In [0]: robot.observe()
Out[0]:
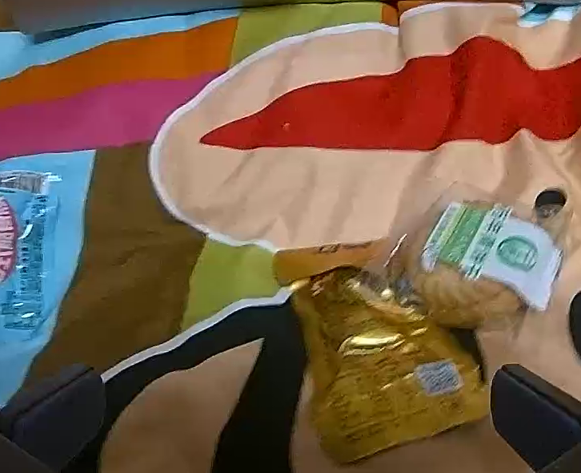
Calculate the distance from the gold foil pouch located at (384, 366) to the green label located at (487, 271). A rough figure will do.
2 in
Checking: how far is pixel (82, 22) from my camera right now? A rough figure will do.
13 in
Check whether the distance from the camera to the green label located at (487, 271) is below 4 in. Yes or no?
no
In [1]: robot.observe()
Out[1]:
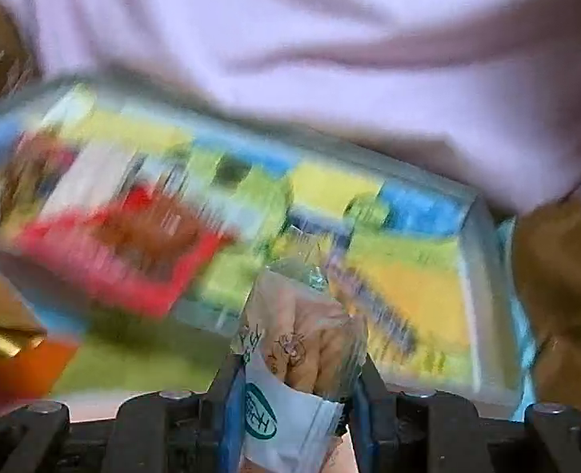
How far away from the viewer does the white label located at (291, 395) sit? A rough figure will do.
5 in
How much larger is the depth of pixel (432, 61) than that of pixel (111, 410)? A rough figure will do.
10 in
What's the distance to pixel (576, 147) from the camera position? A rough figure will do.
18 in
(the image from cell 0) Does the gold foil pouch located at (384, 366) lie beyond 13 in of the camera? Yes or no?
no
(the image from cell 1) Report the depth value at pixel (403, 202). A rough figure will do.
18 in
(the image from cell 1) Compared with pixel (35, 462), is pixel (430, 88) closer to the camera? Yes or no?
no
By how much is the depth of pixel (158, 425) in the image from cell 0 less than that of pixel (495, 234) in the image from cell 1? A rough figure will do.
7 in
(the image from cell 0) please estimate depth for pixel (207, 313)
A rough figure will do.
10 in
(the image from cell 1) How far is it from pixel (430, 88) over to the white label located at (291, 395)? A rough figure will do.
15 in
